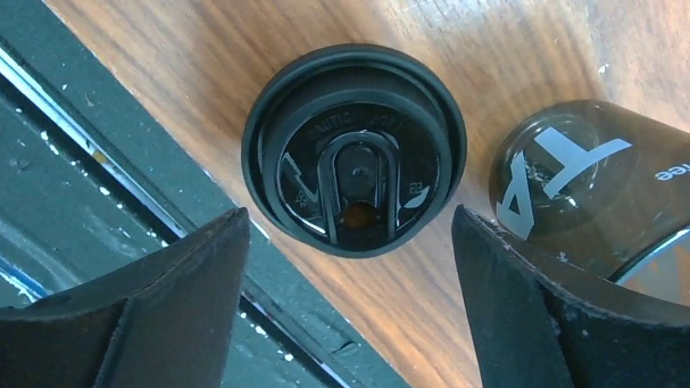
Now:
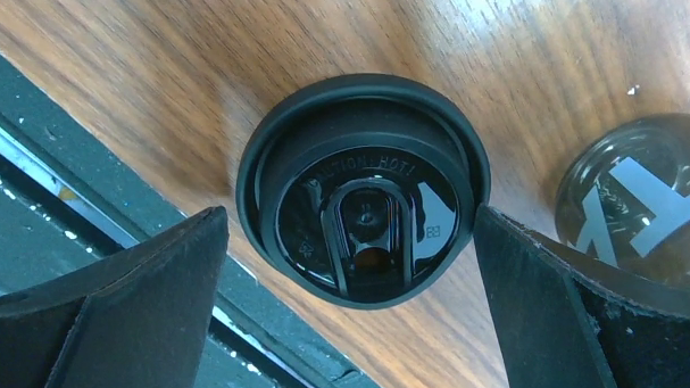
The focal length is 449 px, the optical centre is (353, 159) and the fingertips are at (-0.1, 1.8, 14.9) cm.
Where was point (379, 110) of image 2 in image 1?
[374, 72]
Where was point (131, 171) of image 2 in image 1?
[163, 132]
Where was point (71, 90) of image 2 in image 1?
[118, 54]
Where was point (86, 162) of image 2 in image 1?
[119, 127]
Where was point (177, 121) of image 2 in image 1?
[209, 84]
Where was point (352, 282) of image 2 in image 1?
[342, 232]
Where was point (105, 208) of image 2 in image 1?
[132, 173]
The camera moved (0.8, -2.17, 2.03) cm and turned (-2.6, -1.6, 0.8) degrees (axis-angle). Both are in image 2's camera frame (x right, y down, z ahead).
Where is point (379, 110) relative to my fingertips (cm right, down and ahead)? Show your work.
Same point in image 1: (374, 72)
Lens distortion: small
With the camera's turn undone = (374, 72) rotated by (2.6, 1.6, -0.8) degrees = (385, 50)
Parallax in y = 50 - 110 = -60 px
Pixels from centre = 50 - 159 = -109 px
Depth = (focal length · move down - pixels from centre · move ahead) / parallax = (449 · (-2.17) - (-109) · 2.03) / (-60) = (-974.33 - (-221.27)) / (-60) = -753.06 / (-60) = 12.6 cm
Right of the camera = (x - centre x) · depth / focal length = (379 - 353) · 12.6 / 449 = 0.7 cm
Down from the camera = (y - centre y) · depth / focal length = (110 - 159) · 12.6 / 449 = -1.4 cm
From the fingertips = (right, down, depth) - fingertips = (0.7, -1.4, 12.6) - (-0.1, 1.8, 14.9) = (0.8, -3.2, -2.3) cm
Between the fingers? no
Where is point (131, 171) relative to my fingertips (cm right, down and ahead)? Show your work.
Same point in image 1: (163, 132)
Lens distortion: small
With the camera's turn undone = (163, 132) rotated by (2.6, 1.6, -0.8) degrees = (176, 114)
Parallax in y = 114 - 171 = -57 px
Pixels from centre = 114 - 159 = -45 px
Depth = (focal length · move down - pixels from centre · move ahead) / parallax = (449 · (-2.17) - (-45) · 2.03) / (-57) = (-974.33 - (-91.35)) / (-57) = -882.98 / (-57) = 15.5 cm
Right of the camera = (x - centre x) · depth / focal length = (131 - 353) · 15.5 / 449 = -7.7 cm
Down from the camera = (y - centre y) · depth / focal length = (171 - 159) · 15.5 / 449 = 0.4 cm
From the fingertips = (right, down, depth) - fingertips = (-7.7, 0.4, 15.5) - (-0.1, 1.8, 14.9) = (-7.6, -1.4, 0.6) cm
Between the fingers? no
